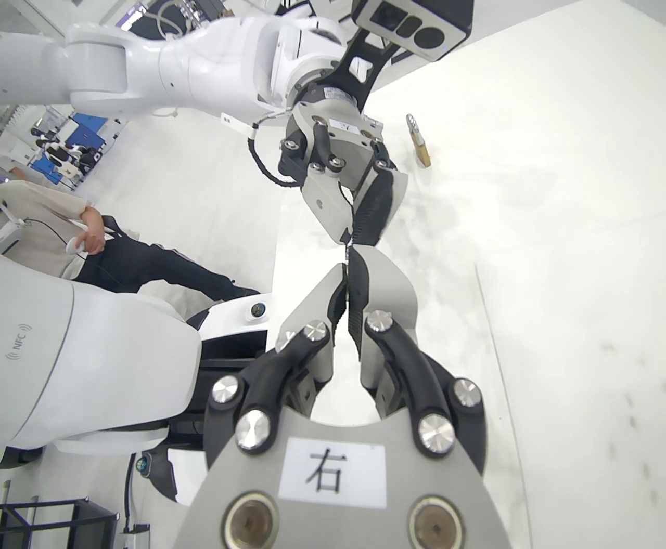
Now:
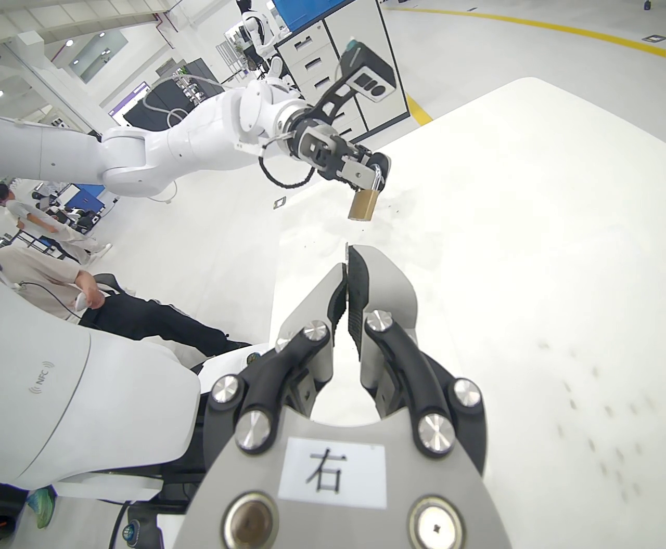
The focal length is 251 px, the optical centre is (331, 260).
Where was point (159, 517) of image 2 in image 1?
[170, 451]
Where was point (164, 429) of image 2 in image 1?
[163, 386]
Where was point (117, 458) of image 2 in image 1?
[114, 418]
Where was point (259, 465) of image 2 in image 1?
on the gripper
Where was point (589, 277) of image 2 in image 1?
out of view
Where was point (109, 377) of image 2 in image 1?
[97, 337]
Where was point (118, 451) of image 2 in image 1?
[115, 411]
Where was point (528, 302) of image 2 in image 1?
[598, 288]
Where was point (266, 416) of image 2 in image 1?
on the gripper
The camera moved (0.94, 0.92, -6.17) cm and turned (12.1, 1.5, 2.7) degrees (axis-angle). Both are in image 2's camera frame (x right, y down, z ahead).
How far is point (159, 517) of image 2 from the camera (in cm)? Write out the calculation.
Same point in image 1: (170, 451)
Lens distortion: too large to triangulate
Depth: about 57.6 cm
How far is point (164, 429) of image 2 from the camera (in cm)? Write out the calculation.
Same point in image 1: (163, 386)
Lens distortion: too large to triangulate
Depth: about 36.4 cm
